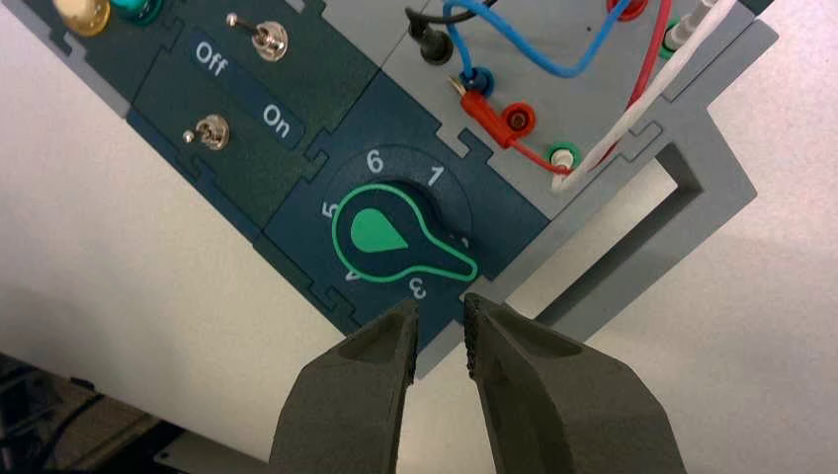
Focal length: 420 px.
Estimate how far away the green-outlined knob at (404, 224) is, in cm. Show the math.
Physical size ≈ 3.9 cm
Edge pixels: (404, 188), (405, 275)
Size in pixels = √((405 - 404)² + (275 - 188)²) = 87 px
Distance = focal length · physical size / size in pixels = 420 · 3.9 / 87 = 18.8 cm
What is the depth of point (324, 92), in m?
0.199
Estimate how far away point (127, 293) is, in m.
0.381
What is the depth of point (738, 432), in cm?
25.9
